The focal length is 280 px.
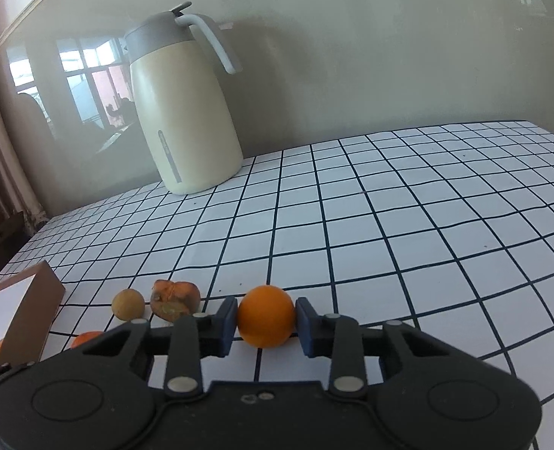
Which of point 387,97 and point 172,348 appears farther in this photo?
point 387,97

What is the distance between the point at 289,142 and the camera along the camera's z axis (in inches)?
19.34

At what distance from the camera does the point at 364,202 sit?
10.64 inches

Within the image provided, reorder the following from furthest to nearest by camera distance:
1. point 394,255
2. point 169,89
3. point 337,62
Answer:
point 337,62, point 169,89, point 394,255

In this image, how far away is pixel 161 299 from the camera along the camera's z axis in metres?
0.175

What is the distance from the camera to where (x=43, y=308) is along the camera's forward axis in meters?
0.210

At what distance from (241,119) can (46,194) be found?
0.585m

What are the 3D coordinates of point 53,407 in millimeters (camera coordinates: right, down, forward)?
(-47, 38, 35)

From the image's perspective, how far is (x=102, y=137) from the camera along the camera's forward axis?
0.499m

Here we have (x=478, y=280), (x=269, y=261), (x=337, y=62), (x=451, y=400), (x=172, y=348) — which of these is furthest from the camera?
(x=337, y=62)

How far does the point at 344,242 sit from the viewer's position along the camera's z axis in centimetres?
22.6

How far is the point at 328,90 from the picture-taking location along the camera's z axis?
43.8cm

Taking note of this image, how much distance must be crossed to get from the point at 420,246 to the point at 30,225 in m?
0.879

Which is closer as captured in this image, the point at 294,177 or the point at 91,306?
the point at 91,306

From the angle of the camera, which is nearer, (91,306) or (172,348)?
(172,348)

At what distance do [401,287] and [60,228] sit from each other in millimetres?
624

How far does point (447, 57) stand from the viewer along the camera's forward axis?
1.230ft

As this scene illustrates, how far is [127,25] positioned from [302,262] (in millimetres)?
529

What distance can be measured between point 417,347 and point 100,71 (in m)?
0.632

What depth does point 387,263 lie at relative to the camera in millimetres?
194

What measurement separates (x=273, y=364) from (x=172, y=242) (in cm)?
19.9

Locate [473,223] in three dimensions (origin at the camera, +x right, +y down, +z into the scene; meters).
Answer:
(0.168, -0.003, 0.200)

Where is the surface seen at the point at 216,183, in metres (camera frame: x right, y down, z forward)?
(-0.087, -0.060, 0.400)
